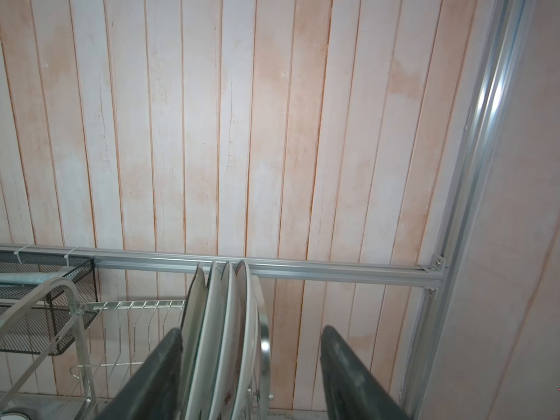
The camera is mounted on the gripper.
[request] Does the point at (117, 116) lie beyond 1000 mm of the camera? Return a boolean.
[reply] False
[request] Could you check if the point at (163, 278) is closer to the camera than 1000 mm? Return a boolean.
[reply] True
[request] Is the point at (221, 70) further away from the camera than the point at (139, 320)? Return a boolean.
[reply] False
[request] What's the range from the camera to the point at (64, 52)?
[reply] Approximately 409 mm.
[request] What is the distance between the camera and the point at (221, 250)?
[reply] Approximately 534 mm.
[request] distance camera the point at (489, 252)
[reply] Approximately 485 mm.
